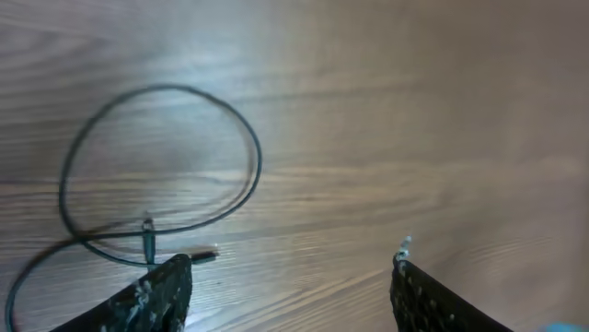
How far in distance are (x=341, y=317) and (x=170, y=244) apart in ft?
0.891

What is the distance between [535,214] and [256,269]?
0.615 meters

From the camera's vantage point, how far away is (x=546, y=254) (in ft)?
2.220

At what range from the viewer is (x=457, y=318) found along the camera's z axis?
0.197 ft

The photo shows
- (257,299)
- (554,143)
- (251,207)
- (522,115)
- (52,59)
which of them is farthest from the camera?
(554,143)

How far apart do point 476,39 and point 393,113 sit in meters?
0.199

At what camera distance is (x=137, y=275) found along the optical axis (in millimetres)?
303

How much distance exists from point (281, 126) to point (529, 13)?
0.501m

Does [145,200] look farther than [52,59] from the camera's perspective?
Yes

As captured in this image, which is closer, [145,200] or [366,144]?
[145,200]

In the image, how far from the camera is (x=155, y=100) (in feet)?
0.932

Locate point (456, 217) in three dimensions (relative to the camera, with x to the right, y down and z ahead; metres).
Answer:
(0.278, 0.087, 0.513)

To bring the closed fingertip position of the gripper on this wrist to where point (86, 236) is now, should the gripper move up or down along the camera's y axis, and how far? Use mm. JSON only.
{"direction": "down", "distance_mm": 32}

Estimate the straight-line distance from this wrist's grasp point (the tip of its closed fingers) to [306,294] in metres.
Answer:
0.335

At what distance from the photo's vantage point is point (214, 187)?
32.3 centimetres

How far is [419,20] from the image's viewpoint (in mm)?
407

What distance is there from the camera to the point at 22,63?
239mm

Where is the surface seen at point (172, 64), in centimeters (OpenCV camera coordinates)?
(-11.8, -9.8, 28.6)

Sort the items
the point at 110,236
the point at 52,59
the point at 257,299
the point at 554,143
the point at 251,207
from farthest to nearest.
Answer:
the point at 554,143 → the point at 257,299 → the point at 251,207 → the point at 110,236 → the point at 52,59

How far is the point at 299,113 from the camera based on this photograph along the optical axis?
35.2 centimetres

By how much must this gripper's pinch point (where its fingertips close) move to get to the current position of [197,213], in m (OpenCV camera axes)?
(-0.104, 0.016, 0.224)

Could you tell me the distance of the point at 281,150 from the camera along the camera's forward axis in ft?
1.147

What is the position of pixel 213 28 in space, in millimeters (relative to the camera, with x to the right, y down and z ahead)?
(-81, -138, 297)

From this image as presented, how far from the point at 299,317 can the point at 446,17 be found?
469 millimetres

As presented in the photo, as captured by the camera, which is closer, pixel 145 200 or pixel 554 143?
pixel 145 200

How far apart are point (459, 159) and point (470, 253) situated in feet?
0.620

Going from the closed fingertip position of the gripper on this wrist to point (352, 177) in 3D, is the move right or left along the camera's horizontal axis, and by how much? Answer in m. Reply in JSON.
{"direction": "right", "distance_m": 0.078}
